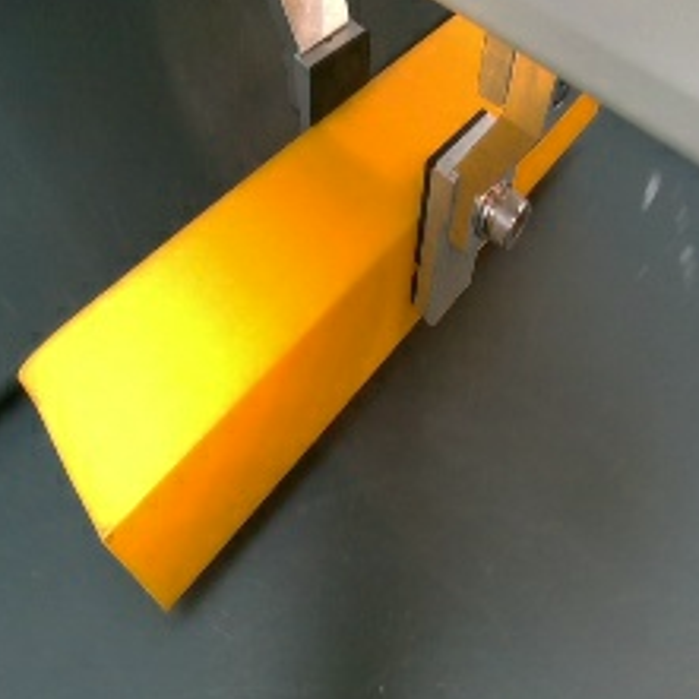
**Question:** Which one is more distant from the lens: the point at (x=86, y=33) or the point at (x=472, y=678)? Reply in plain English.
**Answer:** The point at (x=86, y=33).

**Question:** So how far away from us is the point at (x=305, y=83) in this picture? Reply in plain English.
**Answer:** About 0.12 meters.

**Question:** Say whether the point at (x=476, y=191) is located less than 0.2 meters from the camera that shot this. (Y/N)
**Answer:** Y

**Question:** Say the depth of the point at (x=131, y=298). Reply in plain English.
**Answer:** I'd say 0.10 meters.

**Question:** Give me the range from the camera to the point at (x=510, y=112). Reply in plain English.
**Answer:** That's 0.10 meters.

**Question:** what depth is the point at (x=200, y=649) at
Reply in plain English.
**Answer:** The point at (x=200, y=649) sits about 0.12 meters away.

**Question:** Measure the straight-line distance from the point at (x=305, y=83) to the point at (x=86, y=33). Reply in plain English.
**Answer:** Roughly 0.08 meters.

